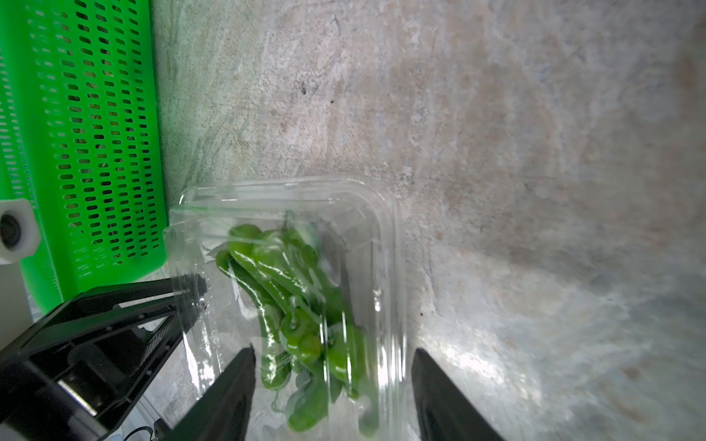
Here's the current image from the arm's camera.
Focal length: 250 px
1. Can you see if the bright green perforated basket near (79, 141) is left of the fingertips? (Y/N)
Y.
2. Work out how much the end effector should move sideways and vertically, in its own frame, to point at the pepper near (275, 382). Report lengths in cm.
It's 3.7 centimeters left and 5.6 centimeters down.
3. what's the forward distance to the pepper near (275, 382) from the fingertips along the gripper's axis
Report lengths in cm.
It's 2.8 centimeters.
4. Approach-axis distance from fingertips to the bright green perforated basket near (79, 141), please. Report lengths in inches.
Estimated 5.2 inches.
